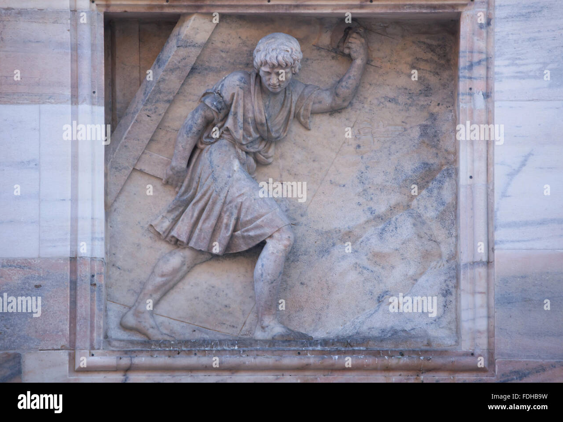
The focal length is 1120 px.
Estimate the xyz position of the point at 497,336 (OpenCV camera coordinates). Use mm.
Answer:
(1616, 938, 8358)

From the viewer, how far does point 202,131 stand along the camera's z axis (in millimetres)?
8899

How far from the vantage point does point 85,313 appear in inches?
333

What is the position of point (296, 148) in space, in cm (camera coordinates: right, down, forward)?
(13, -52, 917)

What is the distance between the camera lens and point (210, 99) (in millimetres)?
8782

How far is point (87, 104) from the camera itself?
8642mm

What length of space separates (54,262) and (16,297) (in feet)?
1.26

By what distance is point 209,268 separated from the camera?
8969 mm

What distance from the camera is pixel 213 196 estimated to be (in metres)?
8.80

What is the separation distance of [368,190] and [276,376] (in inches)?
69.6

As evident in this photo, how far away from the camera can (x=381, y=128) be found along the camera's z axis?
30.2 ft

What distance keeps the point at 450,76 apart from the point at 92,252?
323 centimetres

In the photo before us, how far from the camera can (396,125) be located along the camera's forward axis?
30.2ft

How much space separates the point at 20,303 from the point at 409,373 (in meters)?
2.96

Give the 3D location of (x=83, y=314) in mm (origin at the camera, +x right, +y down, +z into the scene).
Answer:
(-1492, 784, 8439)

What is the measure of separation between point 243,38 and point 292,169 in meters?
1.13

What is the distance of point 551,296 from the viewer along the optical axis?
836cm

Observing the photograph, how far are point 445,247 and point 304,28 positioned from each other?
2131 mm
